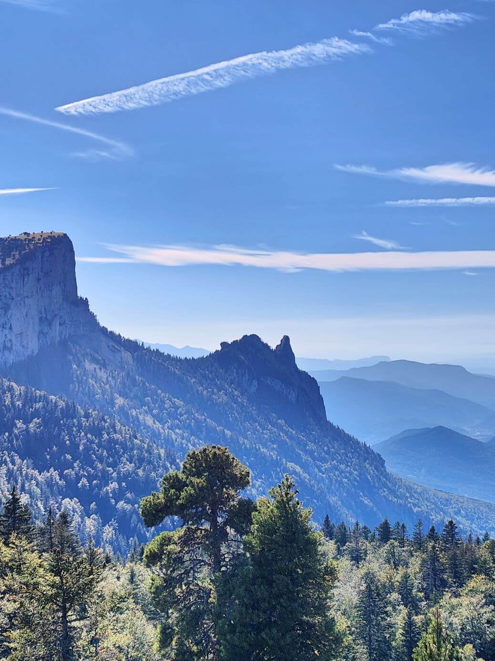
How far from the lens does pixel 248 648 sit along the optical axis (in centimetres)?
2277

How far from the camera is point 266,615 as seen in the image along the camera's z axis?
23431 mm

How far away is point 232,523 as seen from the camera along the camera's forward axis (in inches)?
1074

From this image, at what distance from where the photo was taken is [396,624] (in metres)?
56.9

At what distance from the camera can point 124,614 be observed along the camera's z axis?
5190 centimetres

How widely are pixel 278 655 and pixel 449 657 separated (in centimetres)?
778

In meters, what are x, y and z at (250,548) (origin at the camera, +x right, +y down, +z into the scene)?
(0.13, 11.71, 25.24)

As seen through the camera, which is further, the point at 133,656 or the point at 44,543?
the point at 44,543

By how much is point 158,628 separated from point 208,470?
862cm

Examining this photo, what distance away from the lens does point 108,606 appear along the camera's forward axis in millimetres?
21973

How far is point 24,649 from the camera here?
67.3 ft

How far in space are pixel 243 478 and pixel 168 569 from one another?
629 cm

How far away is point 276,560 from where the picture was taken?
957 inches

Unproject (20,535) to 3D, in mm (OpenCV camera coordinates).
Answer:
(-19919, 18199, 41504)

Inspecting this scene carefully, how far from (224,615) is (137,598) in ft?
185

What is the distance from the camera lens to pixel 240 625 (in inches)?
907

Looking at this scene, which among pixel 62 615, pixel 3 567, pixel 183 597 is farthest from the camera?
pixel 3 567

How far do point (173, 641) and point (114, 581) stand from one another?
36.6m

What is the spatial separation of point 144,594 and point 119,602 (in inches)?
2118

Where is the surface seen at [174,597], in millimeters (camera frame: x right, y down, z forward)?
(-3912, 14501, 25535)

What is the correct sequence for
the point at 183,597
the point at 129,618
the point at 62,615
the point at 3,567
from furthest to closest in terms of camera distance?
the point at 129,618, the point at 3,567, the point at 183,597, the point at 62,615

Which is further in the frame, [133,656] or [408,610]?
[408,610]

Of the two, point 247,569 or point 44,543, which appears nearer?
point 247,569
